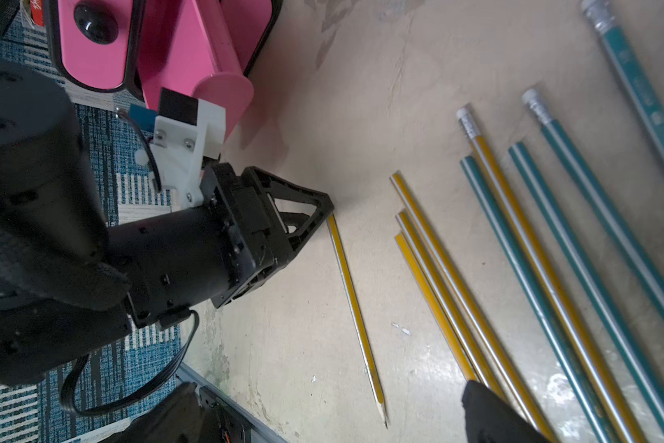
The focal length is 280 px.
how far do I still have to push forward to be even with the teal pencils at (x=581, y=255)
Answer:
Around 5.0 cm
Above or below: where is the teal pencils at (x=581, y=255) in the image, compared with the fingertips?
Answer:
Above
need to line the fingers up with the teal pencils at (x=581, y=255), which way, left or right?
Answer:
Right
